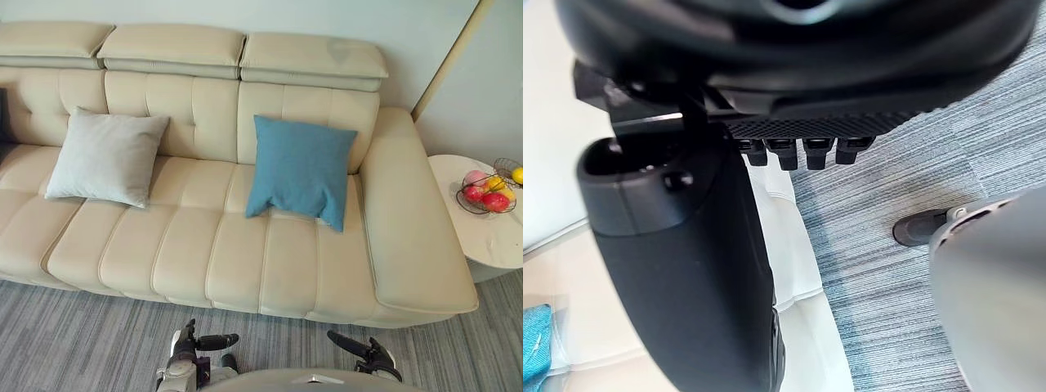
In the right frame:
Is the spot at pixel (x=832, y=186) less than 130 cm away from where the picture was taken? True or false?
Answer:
True
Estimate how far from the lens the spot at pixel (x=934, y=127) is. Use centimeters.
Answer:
Around 57.4 cm
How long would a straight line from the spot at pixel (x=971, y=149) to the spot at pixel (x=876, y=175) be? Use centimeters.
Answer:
Around 20.5 cm
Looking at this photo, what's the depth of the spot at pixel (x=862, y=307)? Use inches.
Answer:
Around 23.2 in
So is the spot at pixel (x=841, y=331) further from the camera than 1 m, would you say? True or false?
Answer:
False
